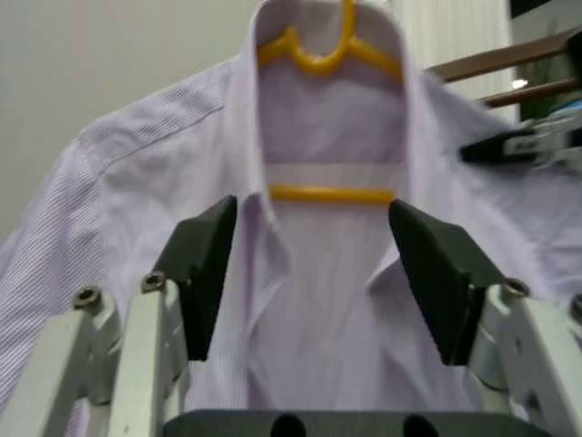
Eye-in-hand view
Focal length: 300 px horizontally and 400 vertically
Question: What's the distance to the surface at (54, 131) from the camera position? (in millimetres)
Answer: Looks like 539 mm.

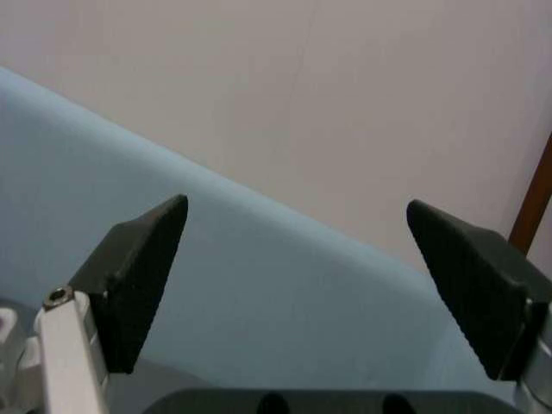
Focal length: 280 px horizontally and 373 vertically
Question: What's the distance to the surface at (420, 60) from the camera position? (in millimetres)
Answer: Looks like 768 mm.

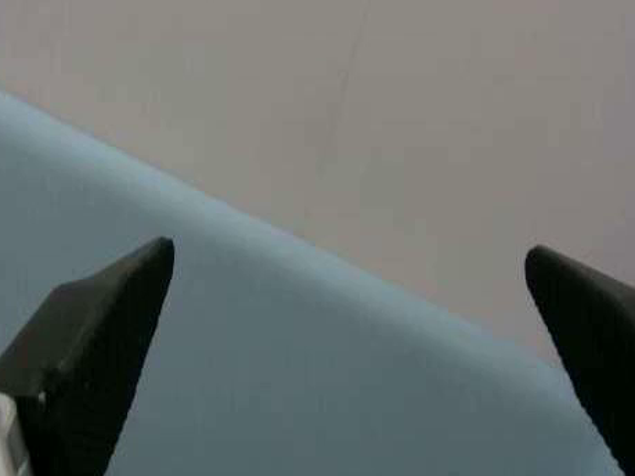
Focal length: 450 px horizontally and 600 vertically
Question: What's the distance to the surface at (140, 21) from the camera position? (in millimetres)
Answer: Looks like 711 mm.

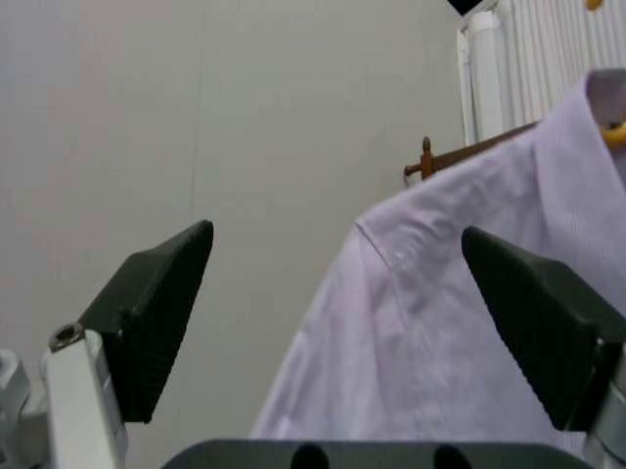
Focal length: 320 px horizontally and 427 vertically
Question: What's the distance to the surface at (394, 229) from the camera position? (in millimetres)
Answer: Looks like 269 mm.

